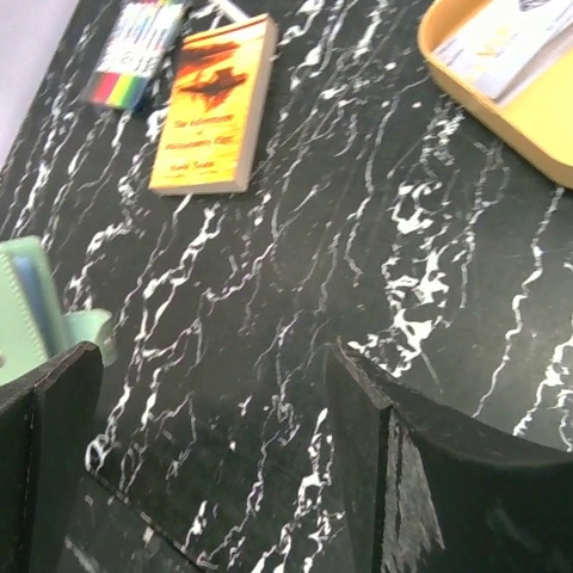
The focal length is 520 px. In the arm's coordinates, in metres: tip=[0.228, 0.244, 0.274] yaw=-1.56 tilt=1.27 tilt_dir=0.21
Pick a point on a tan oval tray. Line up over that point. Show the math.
Tan oval tray: at (566, 167)
Spot straight below the gripper: (425, 422)
Error right in the picture ≈ 0.114 m
Error up in the picture ≈ 0.142 m
Picture right, in the arm's axes = (cos(yaw), sin(yaw)) = (cos(-1.56), sin(-1.56)) = (0.011, -1.000)
Picture up, in the arm's axes = (-sin(yaw), cos(yaw)) = (1.000, 0.011)
Move = error right × picture right + error up × picture up = 0.114 × (0.011, -1.000) + 0.142 × (1.000, 0.011) = (0.143, -0.112) m
Goal = tip + move = (0.228, 0.244) + (0.143, -0.112) = (0.371, 0.132) m
Length of the move = √(0.143² + (-0.112)²) = 0.182 m
Lined up before the move (within 0.02 m)? 0.182 ≥ 0.02, so no
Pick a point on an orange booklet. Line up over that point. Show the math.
Orange booklet: at (214, 102)
Spot straight below the gripper: (425, 422)
Error right in the picture ≈ -0.153 m
Error up in the picture ≈ 0.314 m
Picture right, in the arm's axes = (cos(yaw), sin(yaw)) = (cos(-1.56), sin(-1.56)) = (0.011, -1.000)
Picture up, in the arm's axes = (-sin(yaw), cos(yaw)) = (1.000, 0.011)
Move = error right × picture right + error up × picture up = -0.153 × (0.011, -1.000) + 0.314 × (1.000, 0.011) = (0.312, 0.156) m
Goal = tip + move = (0.228, 0.244) + (0.312, 0.156) = (0.540, 0.400) m
Length of the move = √(0.312² + 0.156²) = 0.349 m
Lined up before the move (within 0.02 m)? 0.349 ≥ 0.02, so no
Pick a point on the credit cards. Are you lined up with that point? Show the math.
Credit cards: at (506, 42)
Spot straight below the gripper: (425, 422)
Error right in the picture ≈ 0.099 m
Error up in the picture ≈ 0.258 m
Picture right, in the arm's axes = (cos(yaw), sin(yaw)) = (cos(-1.56), sin(-1.56)) = (0.011, -1.000)
Picture up, in the arm's axes = (-sin(yaw), cos(yaw)) = (1.000, 0.011)
Move = error right × picture right + error up × picture up = 0.099 × (0.011, -1.000) + 0.258 × (1.000, 0.011) = (0.259, -0.096) m
Goal = tip + move = (0.228, 0.244) + (0.259, -0.096) = (0.487, 0.148) m
Length of the move = √(0.259² + (-0.096)²) = 0.276 m
Lined up (within 0.02 m)? 0.276 ≥ 0.02, so no
